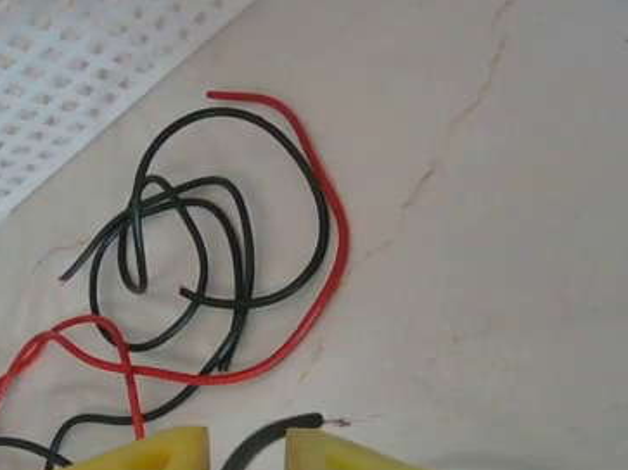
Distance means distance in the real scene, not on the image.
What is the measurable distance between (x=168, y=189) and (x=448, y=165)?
10.5cm

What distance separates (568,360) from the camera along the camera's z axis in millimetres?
175

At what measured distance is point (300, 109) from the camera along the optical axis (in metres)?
0.245

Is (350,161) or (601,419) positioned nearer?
(601,419)

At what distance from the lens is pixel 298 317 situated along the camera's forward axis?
0.722 ft

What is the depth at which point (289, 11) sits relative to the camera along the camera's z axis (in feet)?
0.858

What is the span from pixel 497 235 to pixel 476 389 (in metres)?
0.042

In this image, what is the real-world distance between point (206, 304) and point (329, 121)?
76 millimetres

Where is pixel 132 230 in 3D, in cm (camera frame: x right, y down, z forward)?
(-6.9, -0.2, 25.3)

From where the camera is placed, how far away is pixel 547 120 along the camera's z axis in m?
0.196

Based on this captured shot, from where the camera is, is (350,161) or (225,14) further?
(225,14)

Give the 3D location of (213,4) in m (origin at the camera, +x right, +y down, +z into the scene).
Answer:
(-0.038, -0.088, 0.253)

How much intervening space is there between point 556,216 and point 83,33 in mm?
162

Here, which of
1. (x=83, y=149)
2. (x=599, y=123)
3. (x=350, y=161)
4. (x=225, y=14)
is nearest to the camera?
(x=599, y=123)

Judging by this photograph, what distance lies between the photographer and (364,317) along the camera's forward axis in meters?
0.208

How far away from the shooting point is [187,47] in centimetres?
27.1

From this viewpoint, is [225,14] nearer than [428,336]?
No

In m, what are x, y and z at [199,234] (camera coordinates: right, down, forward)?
(-0.042, 0.000, 0.243)

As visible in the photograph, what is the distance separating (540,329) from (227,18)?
0.167 metres

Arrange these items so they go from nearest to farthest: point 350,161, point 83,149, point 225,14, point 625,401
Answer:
1. point 625,401
2. point 350,161
3. point 225,14
4. point 83,149

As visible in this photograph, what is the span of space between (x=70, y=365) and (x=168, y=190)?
0.085 m

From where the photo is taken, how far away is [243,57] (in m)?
0.267

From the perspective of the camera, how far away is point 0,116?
244 millimetres
